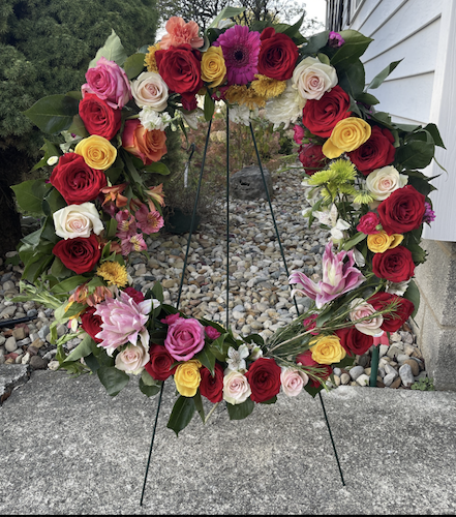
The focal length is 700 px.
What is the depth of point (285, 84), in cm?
104.4
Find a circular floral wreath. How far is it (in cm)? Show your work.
Pixel: (131, 209)
Edge pixels: (23, 277), (438, 141)
Size in pixels = √((438 - 23)² + (277 - 141)²) = 437 px
Real size ≈ 64.9 cm
Depth = focal length · real size / size in pixels = 700 · 64.9 / 437 = 104.0 cm
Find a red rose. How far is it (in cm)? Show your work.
Pixel: (180, 69)
Edge pixels: (170, 47), (193, 96)
Size in pixels = √((193 - 170)² + (96 - 47)²) = 54 px
Real size ≈ 7.9 cm
Depth = focal length · real size / size in pixels = 700 · 7.9 / 54 = 102.4 cm
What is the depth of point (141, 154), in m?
1.03
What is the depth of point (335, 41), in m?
1.01
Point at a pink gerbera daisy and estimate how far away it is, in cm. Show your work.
Pixel: (240, 54)
Edge pixels: (237, 25), (242, 84)
Size in pixels = √((242 - 237)² + (84 - 25)²) = 59 px
Real size ≈ 8.7 cm
Depth = focal length · real size / size in pixels = 700 · 8.7 / 59 = 103.2 cm
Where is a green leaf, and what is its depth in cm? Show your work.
Pixel: (53, 113)
Edge pixels: (29, 118), (77, 108)
Size in pixels = √((77 - 29)² + (118 - 108)²) = 49 px
Real size ≈ 7.1 cm
Depth = focal length · real size / size in pixels = 700 · 7.1 / 49 = 101.4 cm
